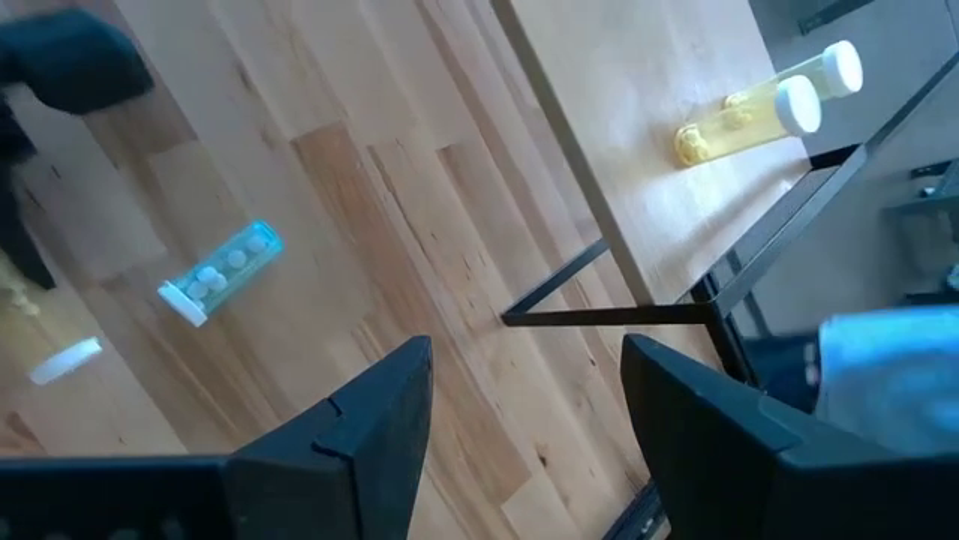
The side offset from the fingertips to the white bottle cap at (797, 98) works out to 12.5 centimetres to the right.
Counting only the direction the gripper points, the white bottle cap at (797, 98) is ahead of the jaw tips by 13.0 centimetres.
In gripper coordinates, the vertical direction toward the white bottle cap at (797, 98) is up.
